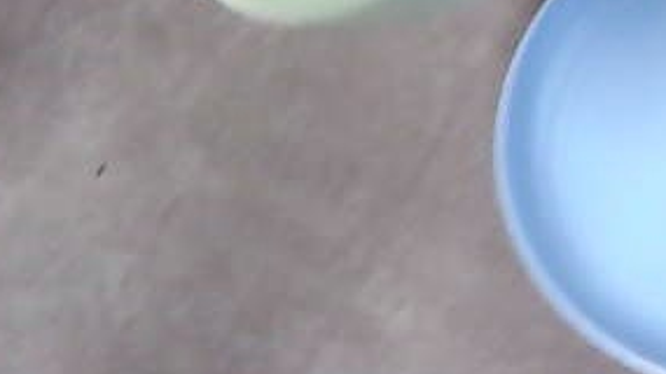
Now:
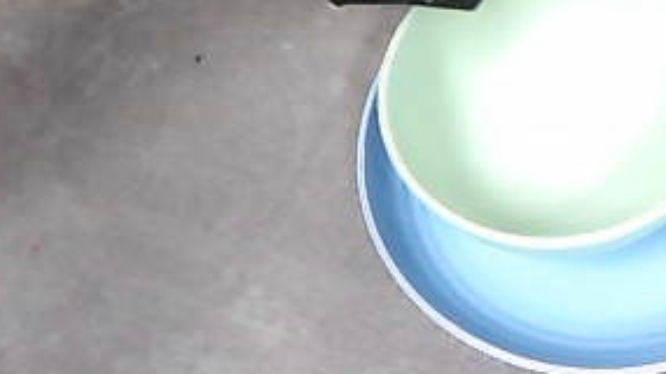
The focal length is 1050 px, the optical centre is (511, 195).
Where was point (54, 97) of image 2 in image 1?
[190, 53]
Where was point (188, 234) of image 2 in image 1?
[315, 207]
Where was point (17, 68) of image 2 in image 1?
[157, 22]
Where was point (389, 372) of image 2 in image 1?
[519, 373]
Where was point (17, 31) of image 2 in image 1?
out of view
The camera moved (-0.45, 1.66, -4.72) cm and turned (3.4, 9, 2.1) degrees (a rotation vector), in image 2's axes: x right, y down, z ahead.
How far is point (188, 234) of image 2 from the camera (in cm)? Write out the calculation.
In image 1: (315, 207)
Lens distortion: small
Corrected for the turn = (315, 207) rotated by (-3.4, -9, -2.1) degrees = (139, 282)
Disparity in x = 139 − 188 = -49 px
Pixels from centre = 139 − 511 = -372 px
Depth = (focal length × move right − pixels from centre × move ahead) / disparity = (1050 × (-0.45) − (-372) × (-4.72)) / (-49) = (-472.5 − 1755.84) / (-49) = -2228.34 / (-49) = 45.5 cm
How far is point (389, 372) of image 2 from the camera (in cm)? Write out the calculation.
In image 1: (519, 373)
Lens distortion: small
Corrected for the turn = (519, 373) rotated by (-3.4, -9, -2.1) degrees = (360, 443)
Disparity in y = 443 − 372 = 71 px
Pixels from centre = 443 − 195 = 248 px
Depth = (focal length × move down − pixels from centre × move ahead) / disparity = (1050 × 1.66 − 248 × (-4.72)) / 71 = (1743 − (-1170.56)) / 71 = 2913.56 / 71 = 41.0 cm
